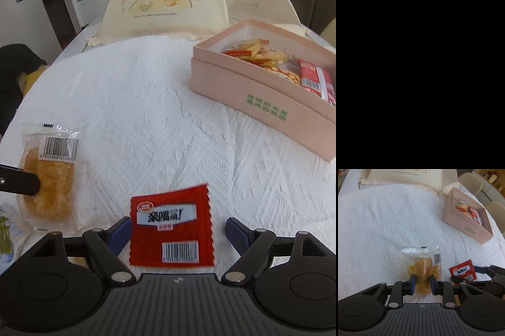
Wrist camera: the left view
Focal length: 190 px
range delta the red snack packet @ (x=172, y=227) minus the point at (x=254, y=238):
65 mm
the point at (x=163, y=83)-the point at (x=232, y=139) closer to camera:
the point at (x=232, y=139)
distance from camera to the point at (x=186, y=147):
199 mm
further back: the point at (x=217, y=244) or the point at (x=155, y=187):
the point at (x=155, y=187)
measured depth of the point at (x=269, y=26):
238 mm
